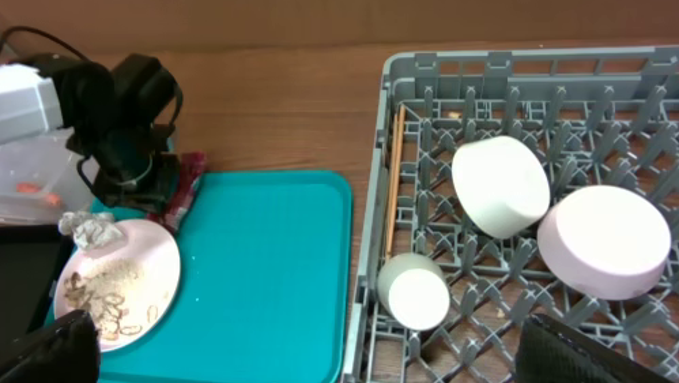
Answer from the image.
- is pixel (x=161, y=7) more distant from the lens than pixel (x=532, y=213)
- yep
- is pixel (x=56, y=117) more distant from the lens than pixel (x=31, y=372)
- yep
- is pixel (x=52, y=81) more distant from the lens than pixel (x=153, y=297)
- nope
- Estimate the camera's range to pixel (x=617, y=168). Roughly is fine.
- approximately 53 centimeters
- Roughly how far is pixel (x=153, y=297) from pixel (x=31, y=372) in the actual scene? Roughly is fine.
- approximately 56 centimeters
